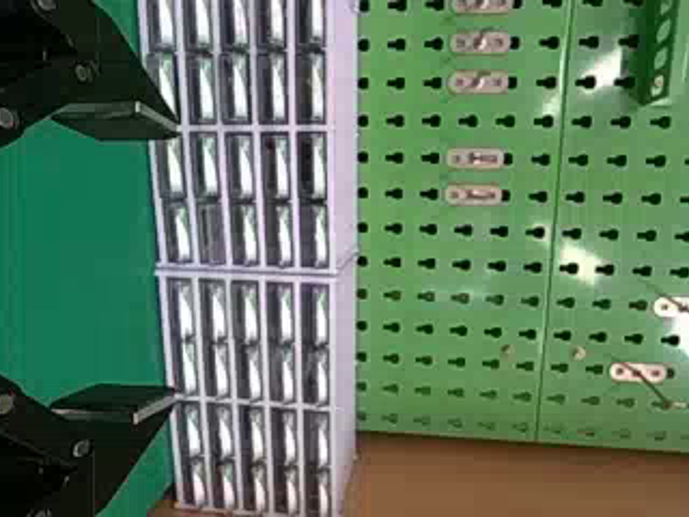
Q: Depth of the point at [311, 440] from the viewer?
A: Around 23 in.
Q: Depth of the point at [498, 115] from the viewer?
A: Around 24 in.
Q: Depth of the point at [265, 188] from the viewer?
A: Around 21 in.
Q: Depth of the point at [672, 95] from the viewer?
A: Around 20 in.
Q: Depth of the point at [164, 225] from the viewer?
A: Around 22 in.
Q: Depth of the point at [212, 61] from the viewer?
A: Around 20 in.
